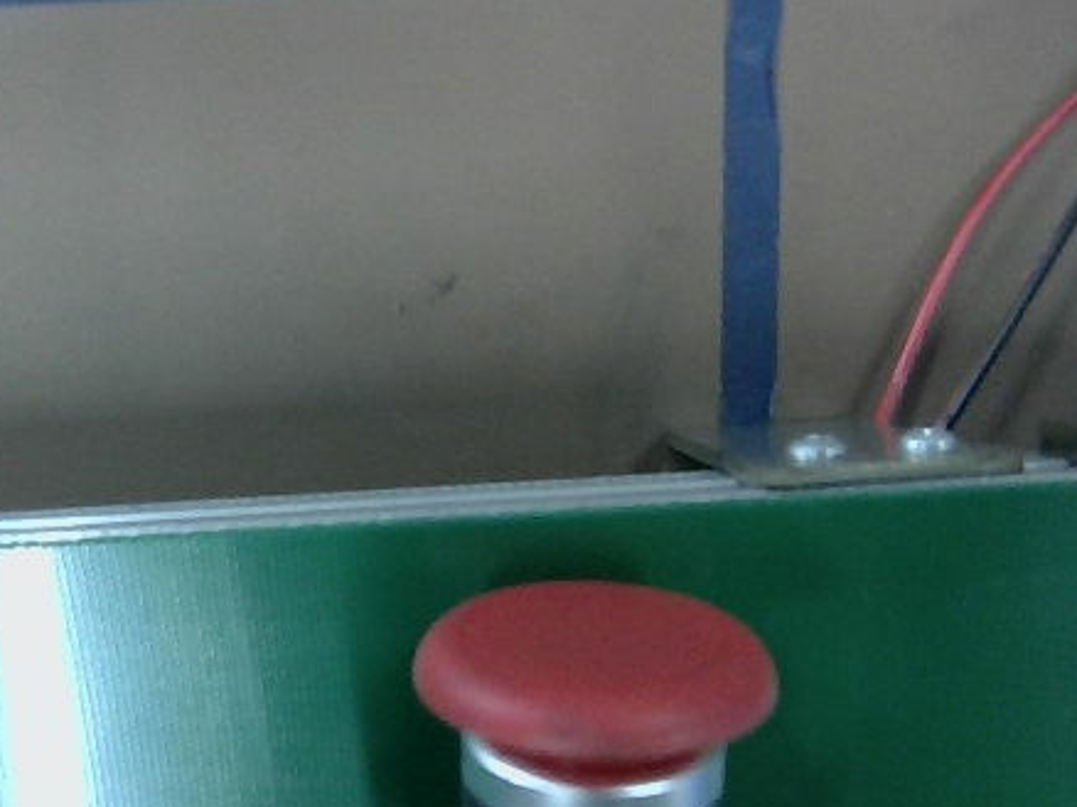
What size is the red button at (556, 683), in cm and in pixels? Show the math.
Physical span ~ 4.1 cm
Opposite edges: (416, 683), (775, 683)
Apparent span = 775 - 416 = 359 px
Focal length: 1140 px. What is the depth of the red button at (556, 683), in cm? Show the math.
Distance from the camera = focal length * physical span / apparent span = 1140 * 4.1 / 359 = 13.0 cm
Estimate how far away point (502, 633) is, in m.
0.135
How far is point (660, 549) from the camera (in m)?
0.147
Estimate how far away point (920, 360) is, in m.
0.211
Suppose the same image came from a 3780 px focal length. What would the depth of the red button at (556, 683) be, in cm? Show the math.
Distance from the camera = focal length * physical span / apparent span = 3780 * 4.1 / 359 = 43.2 cm
